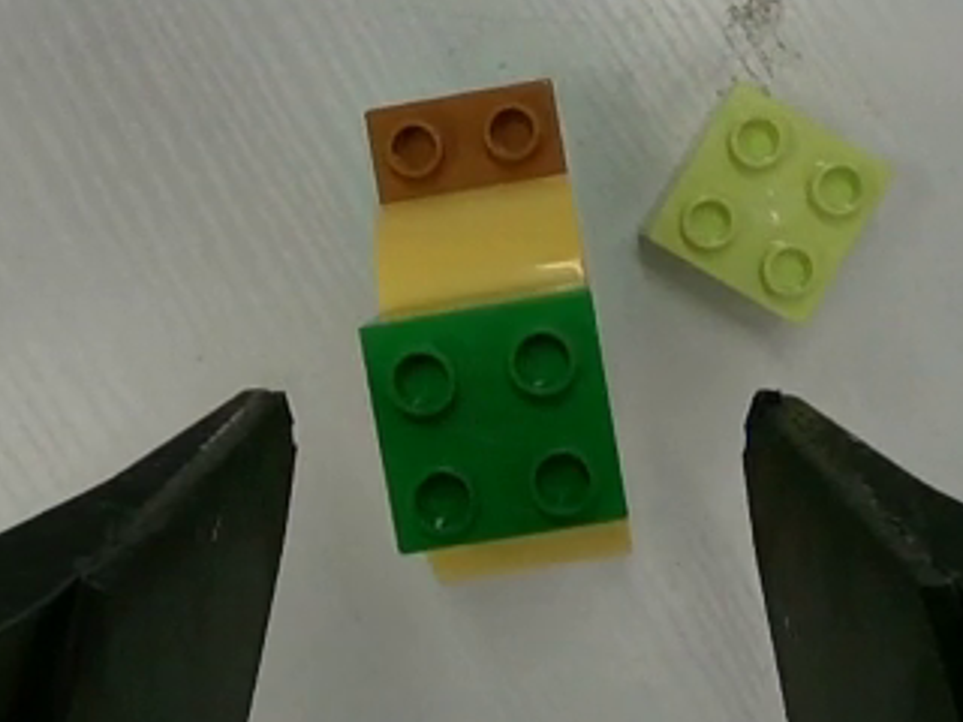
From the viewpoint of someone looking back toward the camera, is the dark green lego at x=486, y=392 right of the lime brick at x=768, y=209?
yes

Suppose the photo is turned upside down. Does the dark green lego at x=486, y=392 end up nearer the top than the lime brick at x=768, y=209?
yes

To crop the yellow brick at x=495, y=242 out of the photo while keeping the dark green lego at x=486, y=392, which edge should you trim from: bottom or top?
top

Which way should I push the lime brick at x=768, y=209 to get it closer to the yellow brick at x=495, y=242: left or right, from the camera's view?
left

